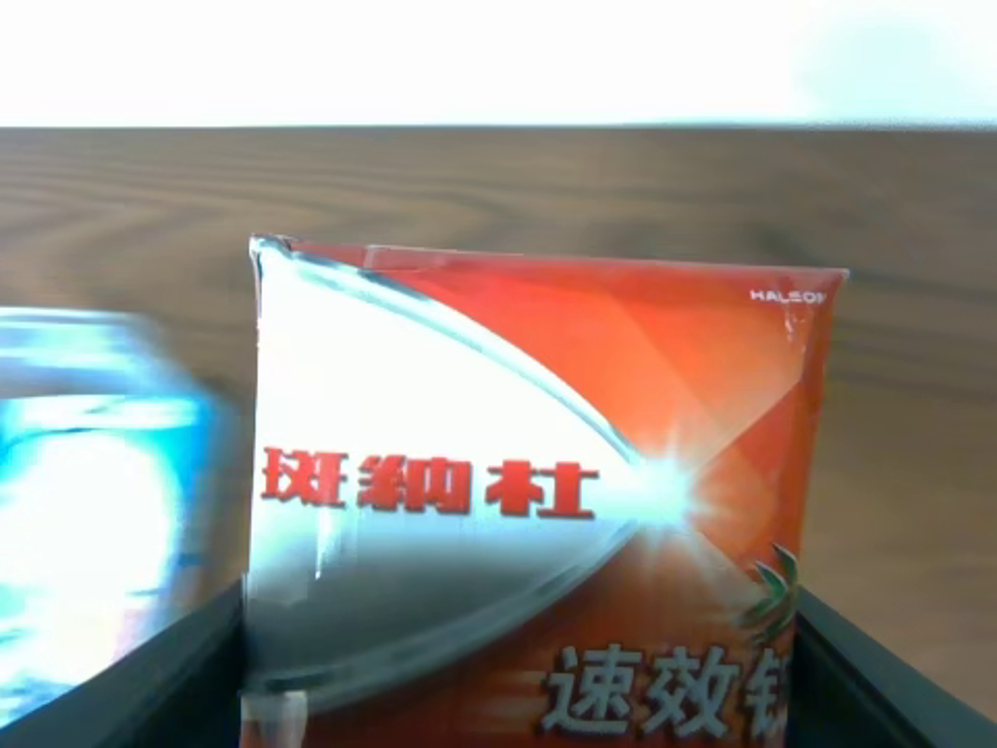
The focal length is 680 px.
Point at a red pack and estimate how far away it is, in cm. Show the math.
Pixel: (539, 414)
Edge pixels: (253, 489), (801, 522)
Span in the image = √((801 − 253)² + (522 − 489)²) = 549 px
Real span ≈ 6.1 cm
Distance = focal length × real span / span in the image = 680 × 6.1 / 549 = 7.6 cm
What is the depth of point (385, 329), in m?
0.075
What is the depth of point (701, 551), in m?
0.073
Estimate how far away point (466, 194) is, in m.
0.395
